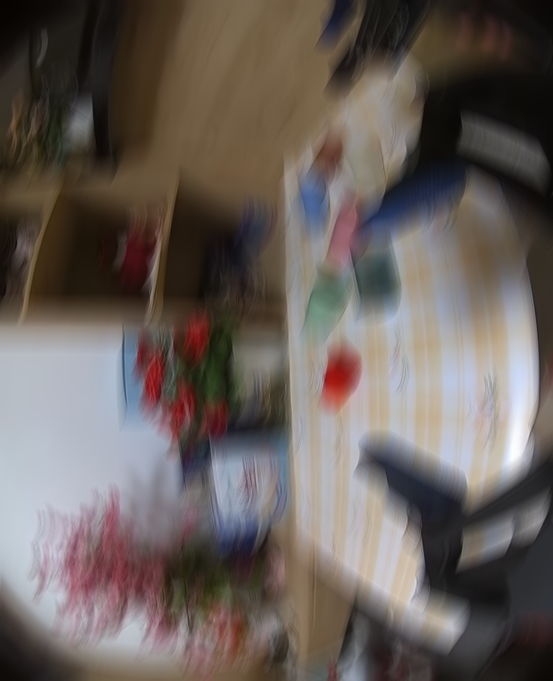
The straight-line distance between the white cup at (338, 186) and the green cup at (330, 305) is 234 mm.
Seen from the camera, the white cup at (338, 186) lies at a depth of 430 mm.
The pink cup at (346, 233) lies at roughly 418 mm from the camera.
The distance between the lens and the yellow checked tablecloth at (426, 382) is 340 mm.
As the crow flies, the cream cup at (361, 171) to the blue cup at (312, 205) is 169 mm.
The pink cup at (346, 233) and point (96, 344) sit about 907 mm from each other.
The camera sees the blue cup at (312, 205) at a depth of 524 mm.
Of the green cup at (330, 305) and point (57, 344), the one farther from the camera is point (57, 344).
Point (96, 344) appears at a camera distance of 794 mm.
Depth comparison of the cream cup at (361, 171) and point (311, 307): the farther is point (311, 307).
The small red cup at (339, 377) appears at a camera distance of 478 mm.
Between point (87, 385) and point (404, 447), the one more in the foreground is point (404, 447).
